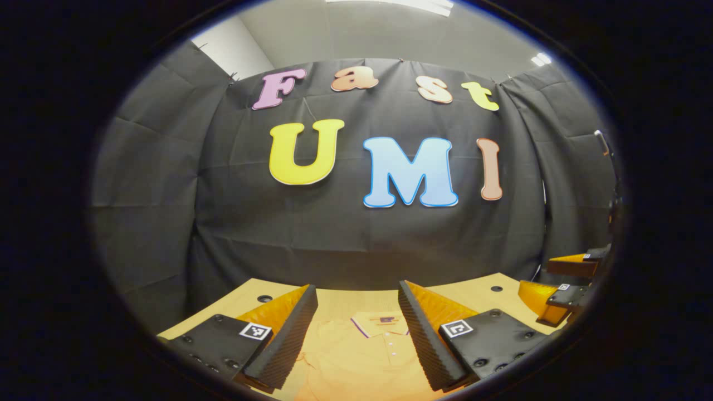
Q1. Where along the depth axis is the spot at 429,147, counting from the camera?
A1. 68.0 centimeters

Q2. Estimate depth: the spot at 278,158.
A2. 73.2 centimeters

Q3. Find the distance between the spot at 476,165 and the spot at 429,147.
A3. 26.5 centimeters

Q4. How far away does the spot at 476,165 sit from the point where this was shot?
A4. 68.5 centimeters

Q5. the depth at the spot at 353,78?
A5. 76.4 centimeters

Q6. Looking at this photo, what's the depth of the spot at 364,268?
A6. 67.2 centimeters

